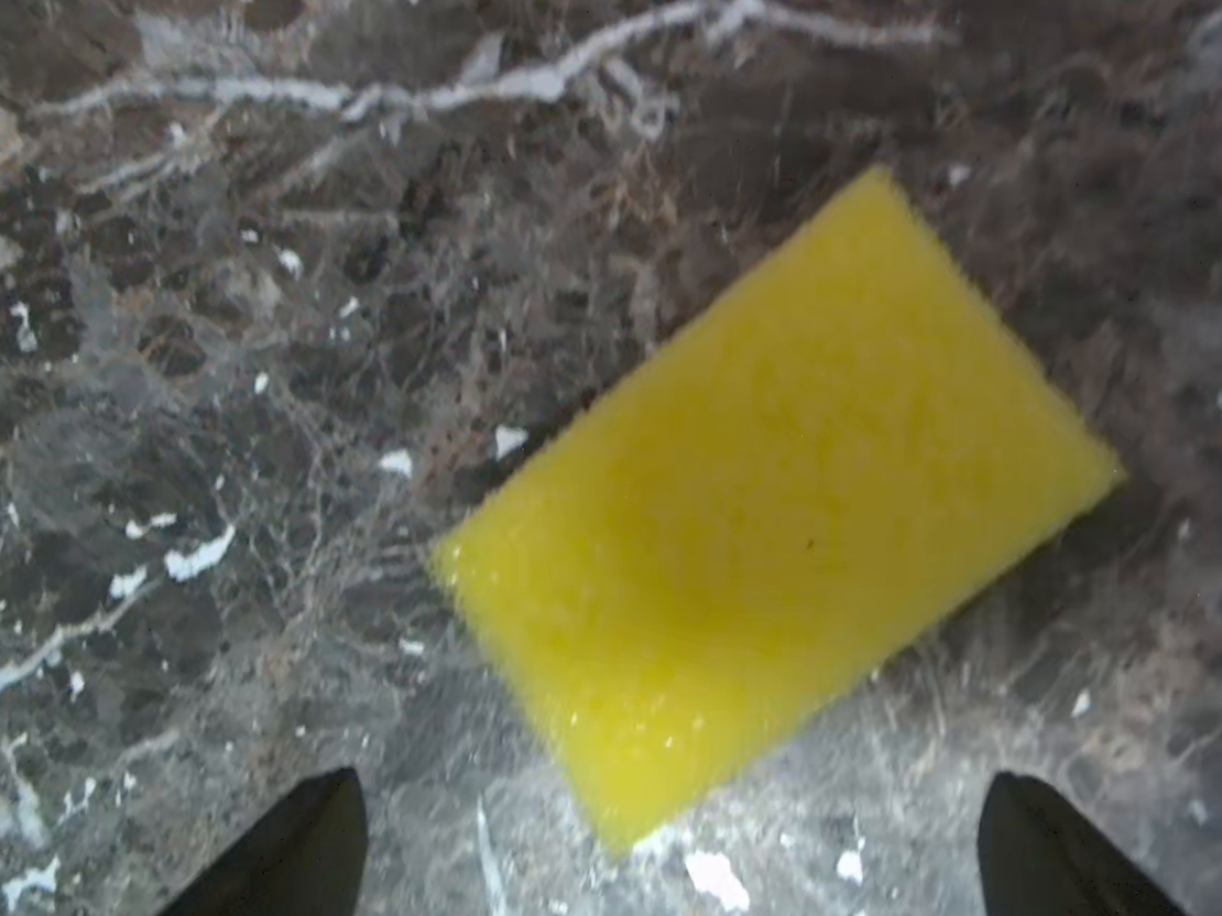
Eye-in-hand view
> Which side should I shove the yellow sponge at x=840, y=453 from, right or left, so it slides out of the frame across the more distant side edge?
right
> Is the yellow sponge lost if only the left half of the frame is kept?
yes
